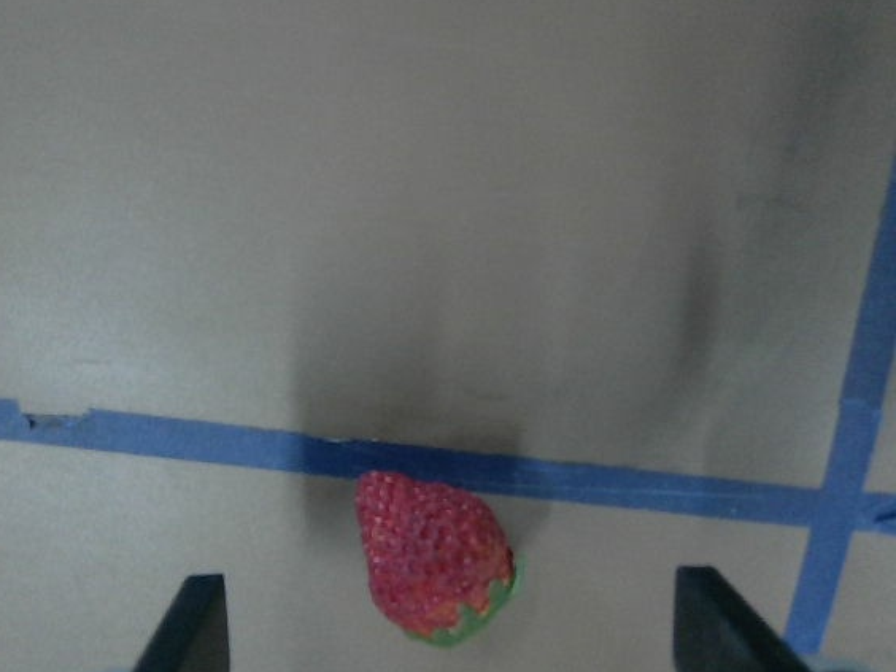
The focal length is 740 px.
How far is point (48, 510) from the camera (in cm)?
17.1
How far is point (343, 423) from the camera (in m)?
0.168
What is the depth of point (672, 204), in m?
0.158
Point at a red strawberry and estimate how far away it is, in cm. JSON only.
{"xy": [436, 544], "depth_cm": 14.8}
